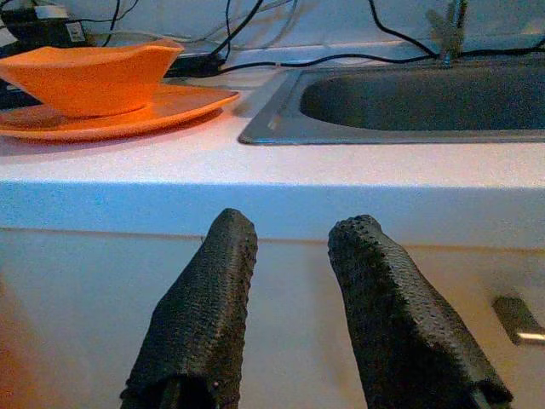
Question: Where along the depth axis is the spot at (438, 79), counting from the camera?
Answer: Close to 50 centimeters.

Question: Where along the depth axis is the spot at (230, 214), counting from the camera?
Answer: Close to 10 centimeters.

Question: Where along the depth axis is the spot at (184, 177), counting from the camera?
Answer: Close to 18 centimeters.

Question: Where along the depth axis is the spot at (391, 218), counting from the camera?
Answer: Close to 16 centimeters.

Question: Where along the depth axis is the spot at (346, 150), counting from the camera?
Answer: Close to 19 centimeters.

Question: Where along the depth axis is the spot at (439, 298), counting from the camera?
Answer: Close to 7 centimeters.

